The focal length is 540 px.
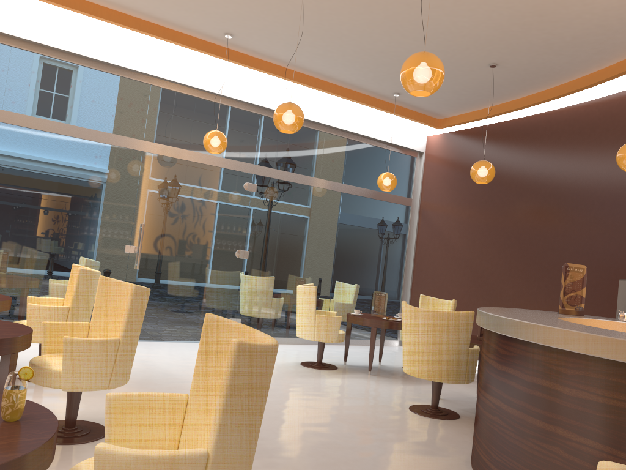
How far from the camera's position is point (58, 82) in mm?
6597

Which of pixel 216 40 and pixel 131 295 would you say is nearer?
pixel 131 295

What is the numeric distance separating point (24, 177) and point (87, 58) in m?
1.67

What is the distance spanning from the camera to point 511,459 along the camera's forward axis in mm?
2906

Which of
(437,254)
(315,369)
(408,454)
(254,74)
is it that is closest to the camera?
(408,454)

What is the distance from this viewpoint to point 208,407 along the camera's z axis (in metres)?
2.21

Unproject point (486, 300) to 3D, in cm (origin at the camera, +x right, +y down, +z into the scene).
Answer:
(265, 100, 825)

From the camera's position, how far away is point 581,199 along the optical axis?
7023 millimetres

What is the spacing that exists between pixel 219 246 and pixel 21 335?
4655 mm

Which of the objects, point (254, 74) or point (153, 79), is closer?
point (153, 79)

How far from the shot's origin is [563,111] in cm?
746

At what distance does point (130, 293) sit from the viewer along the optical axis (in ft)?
11.3

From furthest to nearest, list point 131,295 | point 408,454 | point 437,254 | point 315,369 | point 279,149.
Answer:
1. point 437,254
2. point 279,149
3. point 315,369
4. point 408,454
5. point 131,295

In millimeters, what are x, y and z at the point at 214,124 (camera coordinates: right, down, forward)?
(-1401, -1566, 7695)

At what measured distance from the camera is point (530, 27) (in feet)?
18.7

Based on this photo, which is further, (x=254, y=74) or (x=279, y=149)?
(x=279, y=149)

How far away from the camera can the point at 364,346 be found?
917 cm

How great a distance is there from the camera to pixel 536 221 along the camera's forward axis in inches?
301

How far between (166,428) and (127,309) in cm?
139

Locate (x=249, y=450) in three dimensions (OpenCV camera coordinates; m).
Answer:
(-0.21, 0.71, 1.80)

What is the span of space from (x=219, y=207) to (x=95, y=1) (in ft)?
9.81

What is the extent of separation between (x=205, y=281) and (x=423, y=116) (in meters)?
4.56

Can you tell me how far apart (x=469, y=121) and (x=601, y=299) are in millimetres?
3584
